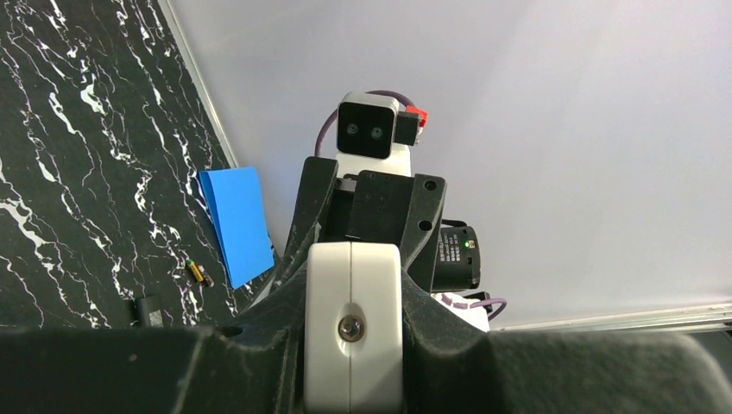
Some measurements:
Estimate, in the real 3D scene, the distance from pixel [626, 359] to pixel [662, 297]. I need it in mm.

Around 963 mm, point to point.

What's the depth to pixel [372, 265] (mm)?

It's about 79 mm away.

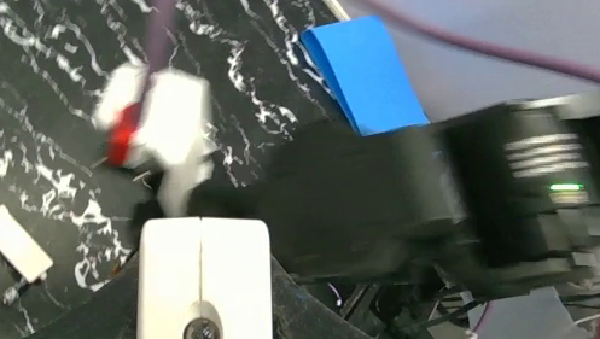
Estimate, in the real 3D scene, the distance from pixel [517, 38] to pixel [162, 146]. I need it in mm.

Around 651 mm, point to point.

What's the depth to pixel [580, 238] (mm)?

It's about 229 mm away.

